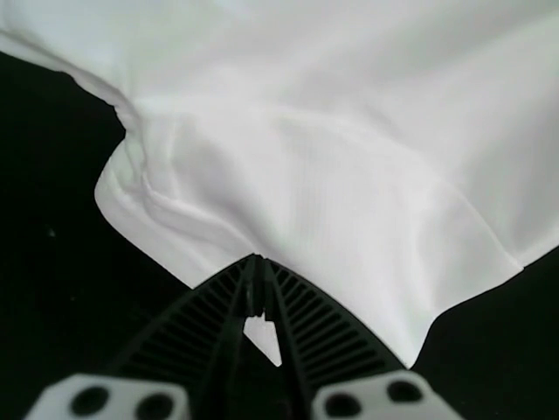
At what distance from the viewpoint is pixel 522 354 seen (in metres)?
0.19

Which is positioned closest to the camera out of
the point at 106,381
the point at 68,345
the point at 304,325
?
the point at 106,381

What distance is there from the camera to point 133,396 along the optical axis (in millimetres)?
73

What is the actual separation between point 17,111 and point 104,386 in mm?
118

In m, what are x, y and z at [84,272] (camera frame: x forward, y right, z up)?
(0.176, -0.084, -0.030)

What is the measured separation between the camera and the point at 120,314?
0.19 m

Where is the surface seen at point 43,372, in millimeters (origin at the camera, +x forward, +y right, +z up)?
(207, -121, -87)

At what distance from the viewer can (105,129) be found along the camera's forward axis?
0.486 ft

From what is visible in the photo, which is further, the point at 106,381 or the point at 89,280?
the point at 89,280

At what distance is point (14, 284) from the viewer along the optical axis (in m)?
0.18

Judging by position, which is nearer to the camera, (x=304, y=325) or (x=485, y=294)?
(x=304, y=325)

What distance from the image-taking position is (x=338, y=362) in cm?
8.6

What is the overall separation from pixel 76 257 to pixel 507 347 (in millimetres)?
200

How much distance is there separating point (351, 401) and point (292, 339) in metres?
0.02

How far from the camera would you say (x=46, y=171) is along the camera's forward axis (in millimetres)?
157

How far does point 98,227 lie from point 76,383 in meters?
0.10

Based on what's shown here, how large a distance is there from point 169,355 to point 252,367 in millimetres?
122

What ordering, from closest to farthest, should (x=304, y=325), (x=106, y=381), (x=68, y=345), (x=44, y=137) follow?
(x=106, y=381)
(x=304, y=325)
(x=44, y=137)
(x=68, y=345)

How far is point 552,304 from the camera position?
174 millimetres

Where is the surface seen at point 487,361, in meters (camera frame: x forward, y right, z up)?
(0.191, 0.102, -0.076)

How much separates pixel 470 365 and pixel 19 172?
21.8 centimetres

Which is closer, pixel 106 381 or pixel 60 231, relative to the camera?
pixel 106 381

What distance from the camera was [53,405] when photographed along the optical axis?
0.233 ft
